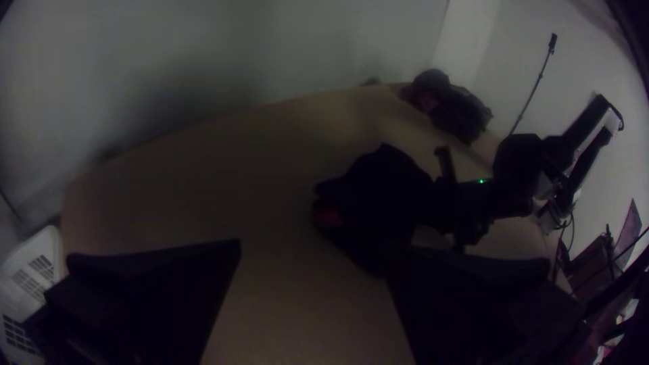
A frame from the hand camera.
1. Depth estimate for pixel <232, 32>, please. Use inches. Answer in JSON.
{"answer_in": 17.4}
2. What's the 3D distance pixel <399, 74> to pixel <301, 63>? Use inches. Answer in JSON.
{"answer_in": 21.4}
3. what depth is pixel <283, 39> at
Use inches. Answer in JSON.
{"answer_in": 20.9}
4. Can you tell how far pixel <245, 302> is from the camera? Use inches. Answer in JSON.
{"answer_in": 9.5}
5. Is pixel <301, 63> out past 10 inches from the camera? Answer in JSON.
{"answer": true}
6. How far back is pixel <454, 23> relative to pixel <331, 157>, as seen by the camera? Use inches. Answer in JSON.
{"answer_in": 16.9}
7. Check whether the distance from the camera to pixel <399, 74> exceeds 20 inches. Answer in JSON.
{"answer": true}
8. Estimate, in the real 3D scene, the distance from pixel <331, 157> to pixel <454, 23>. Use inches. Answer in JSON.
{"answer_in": 47.8}
